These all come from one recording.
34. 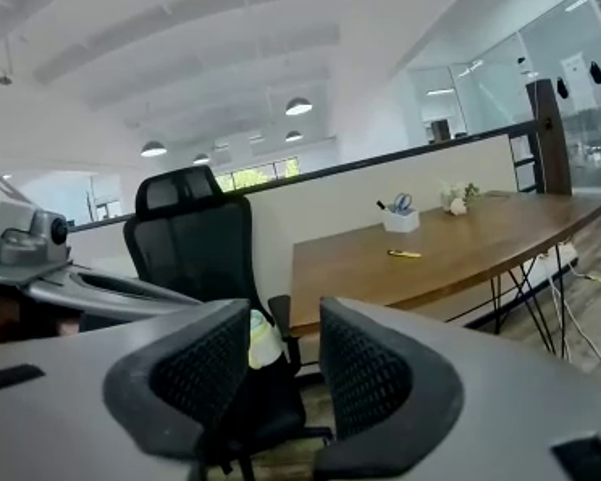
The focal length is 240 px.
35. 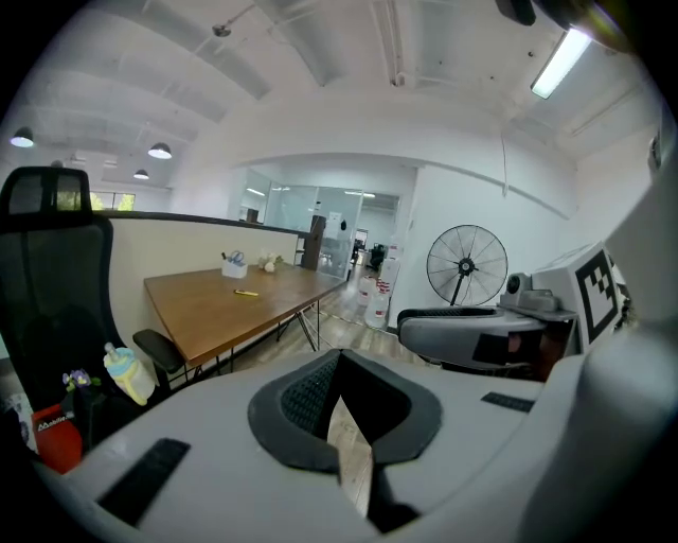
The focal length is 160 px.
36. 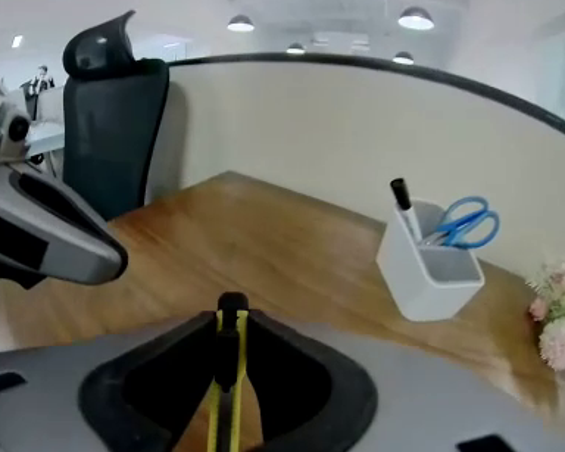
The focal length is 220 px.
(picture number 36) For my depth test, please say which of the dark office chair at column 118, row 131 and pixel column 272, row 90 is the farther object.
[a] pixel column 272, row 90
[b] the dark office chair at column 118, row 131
b
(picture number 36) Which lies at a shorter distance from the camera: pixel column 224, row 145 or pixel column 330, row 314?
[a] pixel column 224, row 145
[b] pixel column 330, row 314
b
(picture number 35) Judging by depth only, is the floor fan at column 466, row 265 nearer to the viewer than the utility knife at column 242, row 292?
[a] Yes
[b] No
b
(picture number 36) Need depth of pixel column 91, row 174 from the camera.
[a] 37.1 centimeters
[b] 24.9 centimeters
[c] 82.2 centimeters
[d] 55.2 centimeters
d
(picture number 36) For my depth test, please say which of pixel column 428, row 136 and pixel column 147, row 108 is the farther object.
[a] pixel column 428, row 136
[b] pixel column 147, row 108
b
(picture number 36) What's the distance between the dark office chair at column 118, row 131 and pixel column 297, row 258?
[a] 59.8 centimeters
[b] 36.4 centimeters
a
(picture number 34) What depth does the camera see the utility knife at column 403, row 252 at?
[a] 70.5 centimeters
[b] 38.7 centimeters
a
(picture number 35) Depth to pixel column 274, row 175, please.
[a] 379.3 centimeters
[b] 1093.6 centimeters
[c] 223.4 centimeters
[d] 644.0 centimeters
a
